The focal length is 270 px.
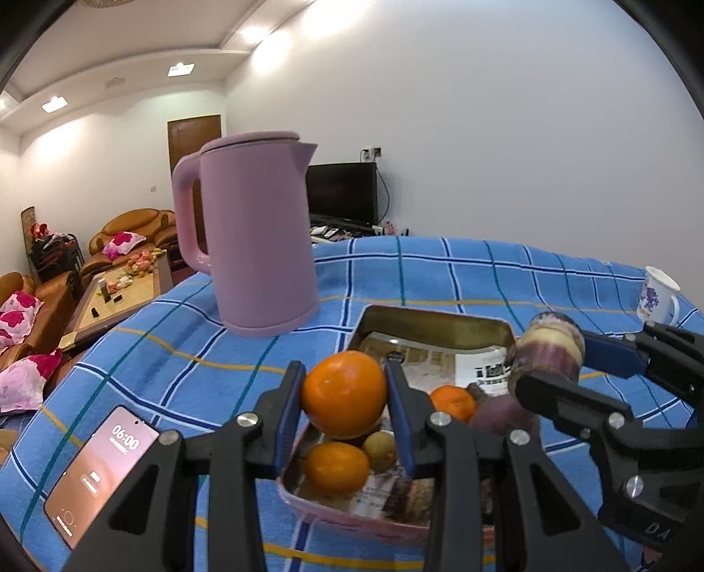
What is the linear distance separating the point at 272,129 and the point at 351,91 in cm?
124.9

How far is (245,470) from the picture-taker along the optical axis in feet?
0.188

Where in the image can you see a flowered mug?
(658, 297)

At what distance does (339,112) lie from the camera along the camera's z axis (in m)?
1.762

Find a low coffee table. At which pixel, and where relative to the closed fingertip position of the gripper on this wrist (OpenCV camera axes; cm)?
(138, 292), offset (-117.8, -8.3, 107.3)

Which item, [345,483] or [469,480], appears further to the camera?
[345,483]

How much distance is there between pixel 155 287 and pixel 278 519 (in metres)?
1.549

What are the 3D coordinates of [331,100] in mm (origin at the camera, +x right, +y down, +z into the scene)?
(-110, -1649, 1765)

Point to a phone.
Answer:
[99,473]

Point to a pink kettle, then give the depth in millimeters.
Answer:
(255, 233), 260 millimeters

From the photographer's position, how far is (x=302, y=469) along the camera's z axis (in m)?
0.145

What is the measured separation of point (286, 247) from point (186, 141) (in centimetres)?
431.5

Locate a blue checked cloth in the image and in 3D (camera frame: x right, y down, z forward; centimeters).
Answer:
[440, 273], at (14.2, -4.1, 38.0)

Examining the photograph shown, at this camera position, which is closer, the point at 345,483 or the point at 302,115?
the point at 345,483

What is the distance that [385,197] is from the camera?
177.1 centimetres

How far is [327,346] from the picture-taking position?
287 millimetres

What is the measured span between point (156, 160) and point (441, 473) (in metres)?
4.459

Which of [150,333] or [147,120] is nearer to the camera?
[150,333]

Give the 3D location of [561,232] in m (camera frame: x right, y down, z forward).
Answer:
(1.109, -0.348, 1.016)

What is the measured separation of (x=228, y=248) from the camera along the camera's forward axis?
10.45 inches

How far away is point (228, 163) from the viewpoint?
0.223 m

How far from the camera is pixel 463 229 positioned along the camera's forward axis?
1450 millimetres

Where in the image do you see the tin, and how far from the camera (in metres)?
[434,318], 0.256 metres
